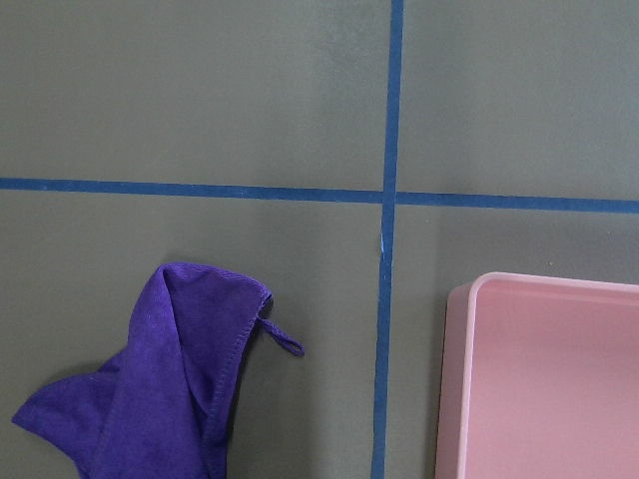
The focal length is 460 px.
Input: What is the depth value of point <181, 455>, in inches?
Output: Its depth is about 13.6 inches.
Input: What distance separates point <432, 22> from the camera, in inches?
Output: Close to 14.9 inches.
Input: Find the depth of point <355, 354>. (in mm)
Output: Roughly 363 millimetres from the viewpoint.
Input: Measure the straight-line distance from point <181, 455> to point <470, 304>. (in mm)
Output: I get 243 millimetres.
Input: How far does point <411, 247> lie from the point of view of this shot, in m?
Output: About 0.367 metres.
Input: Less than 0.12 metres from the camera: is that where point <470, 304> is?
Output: no
